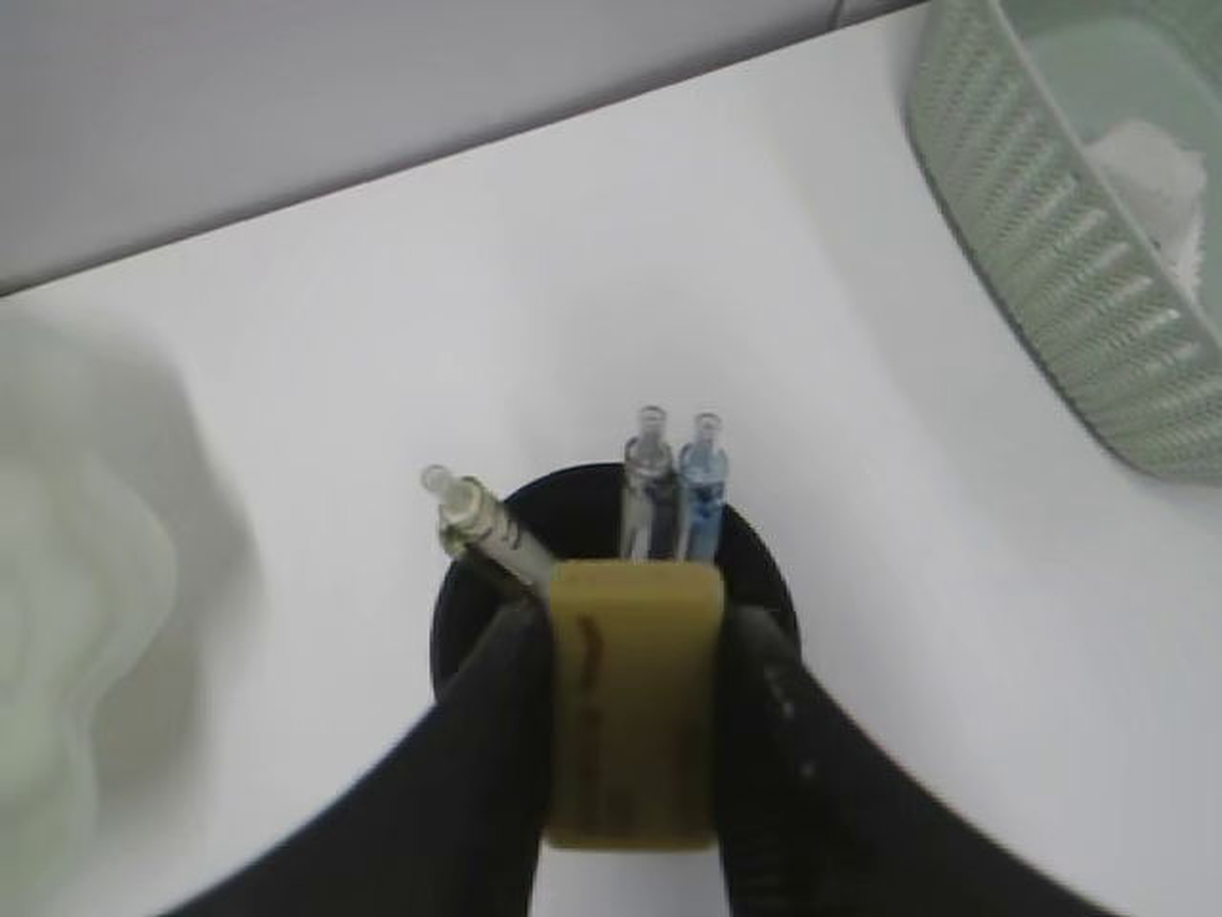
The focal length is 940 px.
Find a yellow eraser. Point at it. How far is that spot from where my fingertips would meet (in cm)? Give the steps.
Where the fingertips would meet: pixel (628, 672), depth ≈ 12.0 cm
Yellow eraser: pixel (634, 625), depth ≈ 10.9 cm
Ahead = object depth − fingertip depth = 10.9 − 12.0 = -1.1 cm
Right of the fingertips ≈ 0.1 cm
Down from the fingertips ≈ -0.8 cm
Total distance = √(ahead² + right² + down²) = √((-1.1)² + 0.1² + (-0.8)²) = 1.4 cm
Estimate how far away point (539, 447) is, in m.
0.325
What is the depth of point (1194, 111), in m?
0.376
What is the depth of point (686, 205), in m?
0.352
